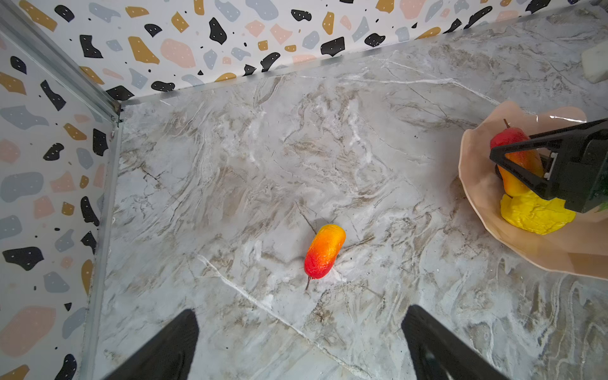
**Question:** If you stretched a string from the lumpy yellow fruit at (x=535, y=214) straight to the spot at (x=144, y=37), how long would it be?
**Answer:** approximately 686 mm

**Question:** Quick one: depth of the lumpy yellow fruit at (x=535, y=214)?
**Answer:** approximately 284 mm

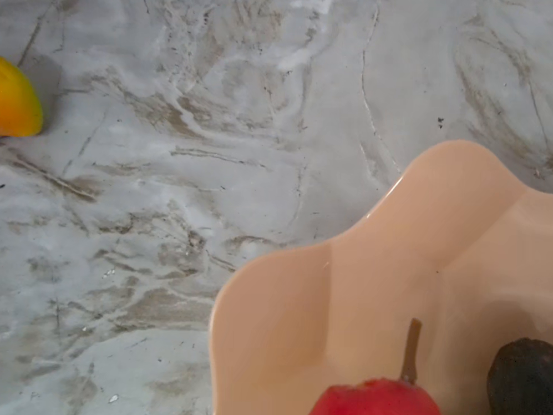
**Question:** If you stretched a string from the spot at (x=107, y=263) straight to the spot at (x=358, y=132), how long would it be?
**Answer:** approximately 152 mm

**Question:** Quick one: depth of the spot at (x=107, y=263)?
**Answer:** approximately 221 mm

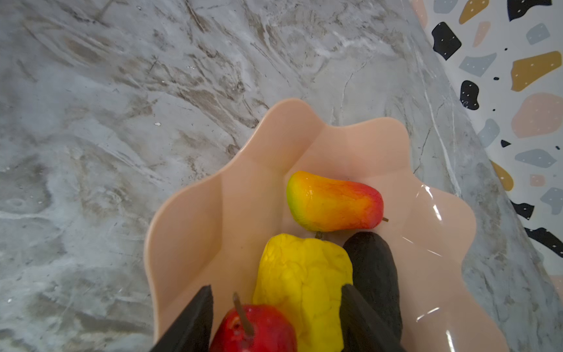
**Question:** If you stretched a string from the avocado at (x=372, y=265) straight to the yellow fruit at (x=304, y=283), how long would it be?
**Answer:** approximately 67 mm

**Question:** Quick one: depth of the yellow fruit at (x=304, y=283)?
**Answer:** approximately 126 mm

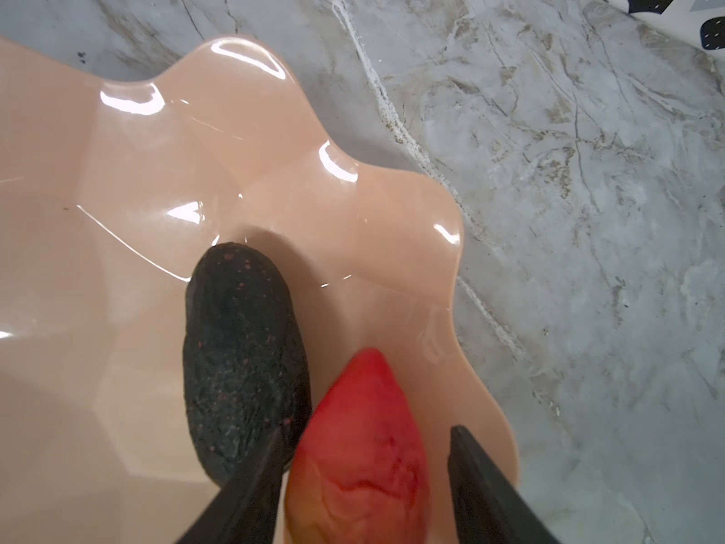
**Question:** If you stretched a string from the near-black avocado at (x=243, y=367) straight to the glossy red pointed fruit at (x=363, y=452), how long would it be?
**Answer:** approximately 50 mm

**Question:** Quick one: depth of the near-black avocado at (x=243, y=367)?
**Answer:** approximately 112 mm

